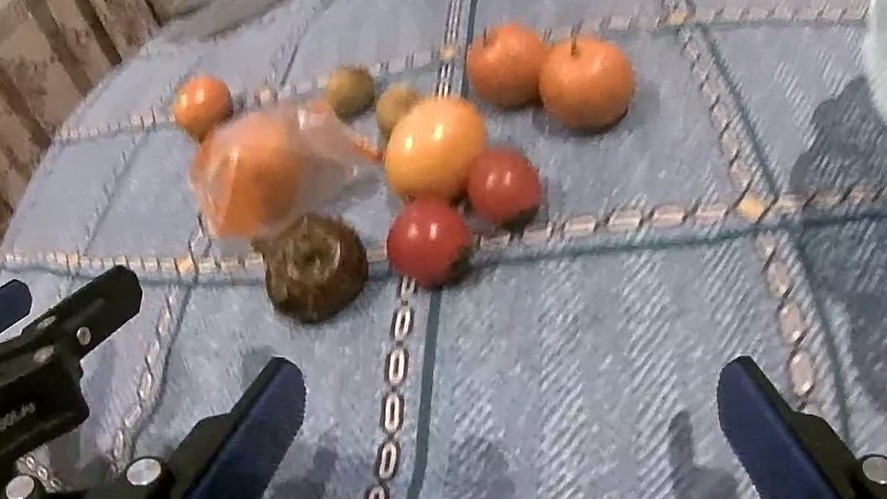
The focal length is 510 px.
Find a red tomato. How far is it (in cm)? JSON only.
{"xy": [430, 241], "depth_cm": 17.0}
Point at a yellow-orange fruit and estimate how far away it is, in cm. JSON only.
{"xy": [436, 145], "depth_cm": 18.8}
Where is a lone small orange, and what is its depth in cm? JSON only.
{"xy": [204, 104], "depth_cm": 28.2}
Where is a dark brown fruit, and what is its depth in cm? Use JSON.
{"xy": [316, 266], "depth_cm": 17.7}
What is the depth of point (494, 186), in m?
0.18
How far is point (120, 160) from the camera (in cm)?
30.1
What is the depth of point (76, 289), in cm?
23.2
